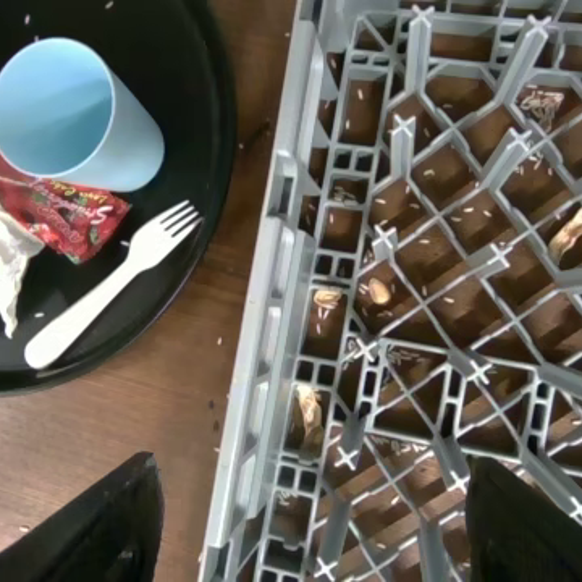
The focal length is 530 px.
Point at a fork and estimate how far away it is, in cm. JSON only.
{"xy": [165, 231], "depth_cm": 35.3}
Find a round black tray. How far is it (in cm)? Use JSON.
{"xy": [154, 37], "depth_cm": 36.8}
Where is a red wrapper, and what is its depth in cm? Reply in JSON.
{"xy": [71, 215], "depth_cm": 35.6}
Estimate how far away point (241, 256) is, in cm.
35.5
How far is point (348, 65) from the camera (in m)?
0.332
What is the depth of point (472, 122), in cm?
32.1
